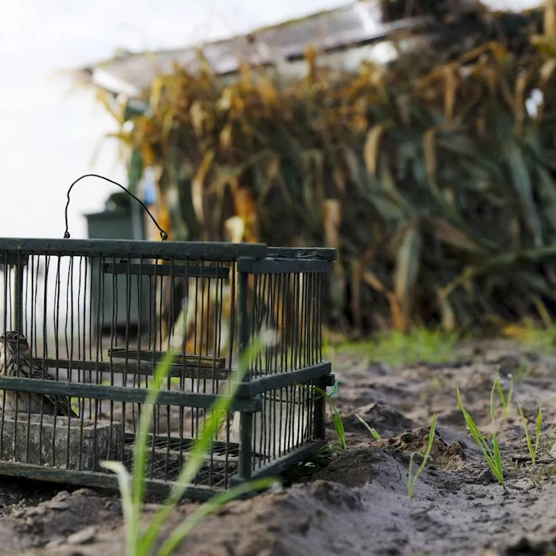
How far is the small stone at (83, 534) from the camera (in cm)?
205.9
